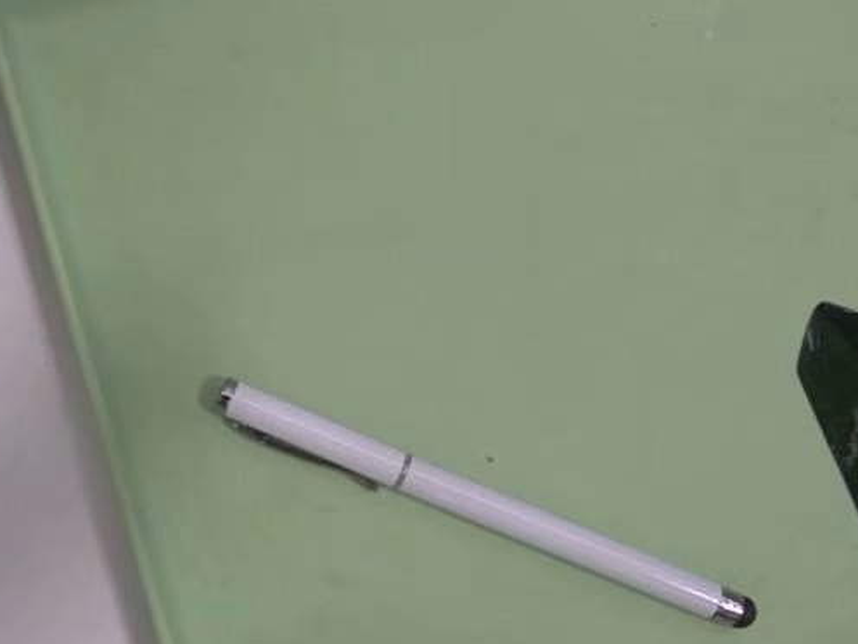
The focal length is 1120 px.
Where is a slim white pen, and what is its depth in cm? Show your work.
Position in the image: (277, 423)
Edge pixels: (218, 397), (752, 622)
Span in the image = sqrt((752 - 218)^2 + (622 - 397)^2) = 579 px
True span: about 13.7 cm
Distance from the camera = focal length * true span / span in the image = 1120 * 13.7 / 579 = 26.5 cm
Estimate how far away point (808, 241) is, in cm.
28.9
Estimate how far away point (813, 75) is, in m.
0.30
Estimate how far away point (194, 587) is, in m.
0.26
